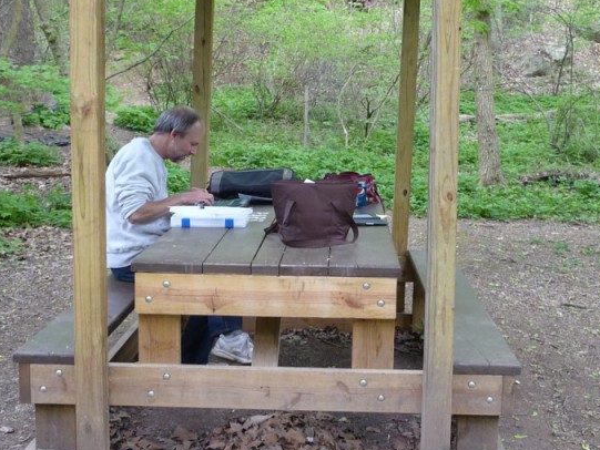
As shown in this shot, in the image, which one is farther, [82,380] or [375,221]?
[375,221]

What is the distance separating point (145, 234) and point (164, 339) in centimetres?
85

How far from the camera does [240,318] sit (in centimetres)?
464

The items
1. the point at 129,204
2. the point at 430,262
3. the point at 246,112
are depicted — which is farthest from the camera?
the point at 246,112

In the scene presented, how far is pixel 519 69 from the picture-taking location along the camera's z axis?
64.8 ft

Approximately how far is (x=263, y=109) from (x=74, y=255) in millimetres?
12778

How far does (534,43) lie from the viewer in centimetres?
2007

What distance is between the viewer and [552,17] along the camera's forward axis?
1877 centimetres

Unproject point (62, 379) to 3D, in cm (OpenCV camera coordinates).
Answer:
(-91, 59, 325)

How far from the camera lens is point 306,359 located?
4.99 m

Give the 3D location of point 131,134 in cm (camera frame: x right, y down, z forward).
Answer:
(-309, -167, 1508)

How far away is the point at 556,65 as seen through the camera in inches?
773

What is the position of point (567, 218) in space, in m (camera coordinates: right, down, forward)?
(3.09, -0.07, 9.49)

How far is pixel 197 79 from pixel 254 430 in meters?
2.38

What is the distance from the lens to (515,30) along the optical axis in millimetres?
18828

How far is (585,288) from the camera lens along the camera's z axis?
6.78 metres

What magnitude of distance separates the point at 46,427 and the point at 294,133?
11.7 metres

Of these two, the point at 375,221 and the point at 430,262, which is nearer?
the point at 430,262

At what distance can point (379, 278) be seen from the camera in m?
3.31

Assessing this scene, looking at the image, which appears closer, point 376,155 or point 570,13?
point 376,155

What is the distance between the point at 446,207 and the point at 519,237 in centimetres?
586

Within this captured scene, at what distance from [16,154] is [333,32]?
561 centimetres

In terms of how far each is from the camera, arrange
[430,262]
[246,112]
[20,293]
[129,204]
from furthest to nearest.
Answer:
[246,112], [20,293], [129,204], [430,262]
